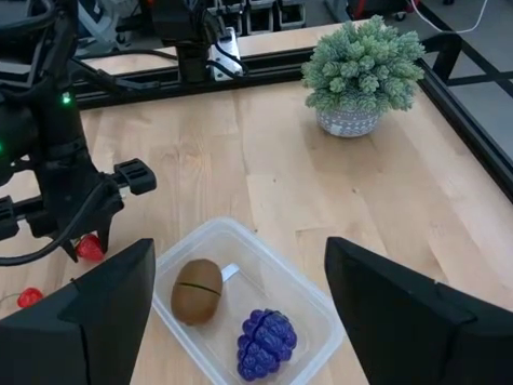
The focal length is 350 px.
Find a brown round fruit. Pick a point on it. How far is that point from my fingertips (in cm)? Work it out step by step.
Where the fingertips would meet: pixel (239, 252), depth ≈ 10.9 cm
Brown round fruit: pixel (196, 290), depth ≈ 33.8 cm
Forward = object depth − fingertip depth = 33.8 − 10.9 = 22.9 cm
Right of the fingertips ≈ -2.0 cm
Down from the fingertips ≈ 7.6 cm
Total distance = √(forward² + right² + down²) = √(22.9² + (-2.0)² + 7.6²) = 24.2 cm
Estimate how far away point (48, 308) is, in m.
0.06
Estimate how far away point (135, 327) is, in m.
0.09
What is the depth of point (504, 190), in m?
0.41
